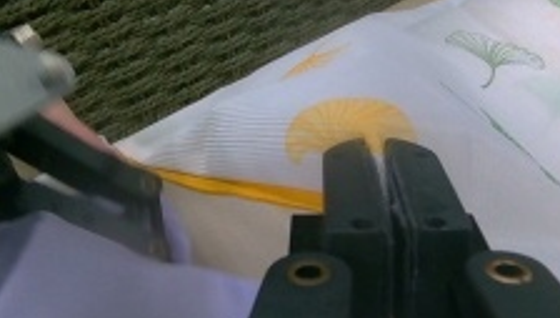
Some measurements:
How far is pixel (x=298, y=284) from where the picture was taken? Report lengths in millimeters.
Around 69 mm.
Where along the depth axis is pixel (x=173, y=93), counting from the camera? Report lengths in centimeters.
31.8 cm, roughly.
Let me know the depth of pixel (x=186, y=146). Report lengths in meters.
The camera is 0.299 m from pixel (x=186, y=146).
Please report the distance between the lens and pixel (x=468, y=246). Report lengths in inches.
Roughly 3.0 in.
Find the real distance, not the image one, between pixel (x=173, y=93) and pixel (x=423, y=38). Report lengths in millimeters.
I'd say 154 mm.
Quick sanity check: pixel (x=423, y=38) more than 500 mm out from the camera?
No
